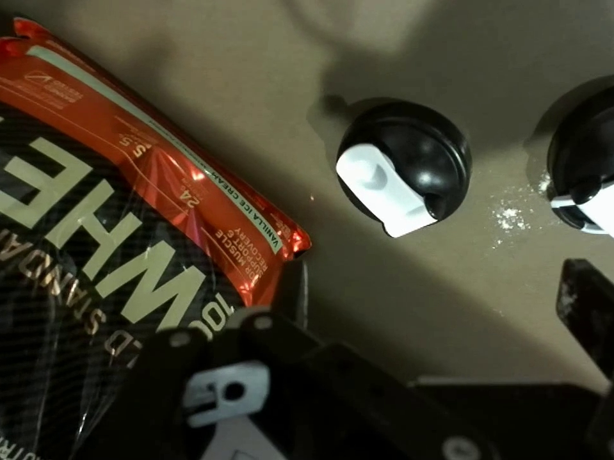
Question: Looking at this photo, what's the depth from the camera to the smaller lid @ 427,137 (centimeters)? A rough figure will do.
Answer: It's 30 cm away.

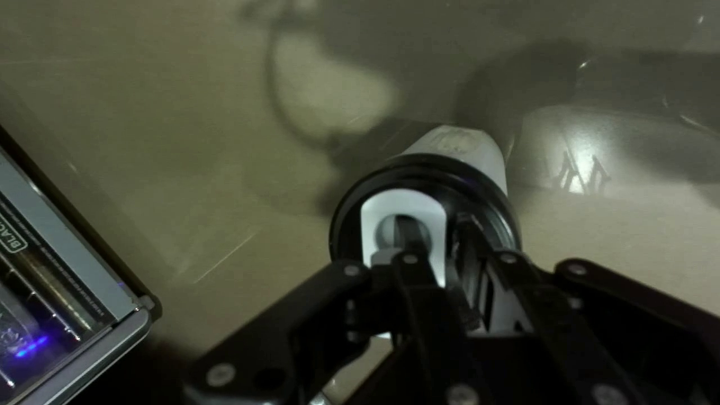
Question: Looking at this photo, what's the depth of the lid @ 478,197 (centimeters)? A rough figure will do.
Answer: It's 18 cm away.

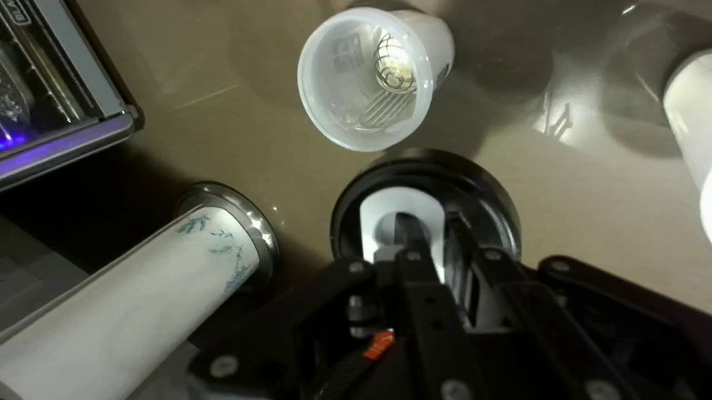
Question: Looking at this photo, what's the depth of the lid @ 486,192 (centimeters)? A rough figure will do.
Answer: It's 17 cm away.

